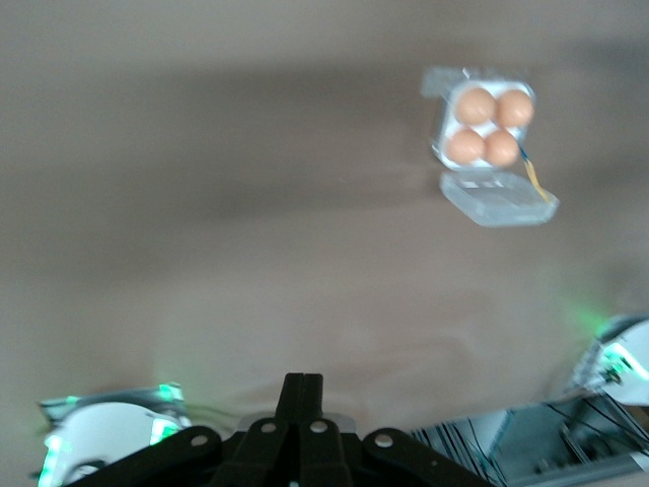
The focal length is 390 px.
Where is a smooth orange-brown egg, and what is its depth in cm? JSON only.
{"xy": [464, 147], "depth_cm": 44.7}
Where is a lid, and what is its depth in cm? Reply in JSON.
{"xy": [497, 198], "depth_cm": 44.0}
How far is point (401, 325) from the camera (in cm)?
66.2
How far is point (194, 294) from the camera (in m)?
0.53
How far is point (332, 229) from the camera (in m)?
0.52
